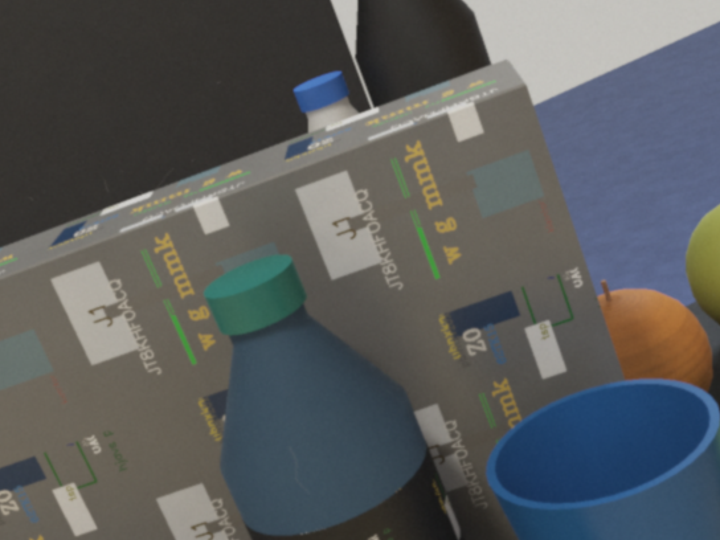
From the viewpoint of this photo, the spot at (716, 493) is 37.2 centimetres away.
The z-distance from the camera to the bottle at (346, 499) is 37.8 centimetres.
Of the pair the spot at (568, 301) and the spot at (629, 346), the one farther out is the spot at (629, 346).
The distance between the lens and the spot at (224, 405) is 45.1 centimetres.
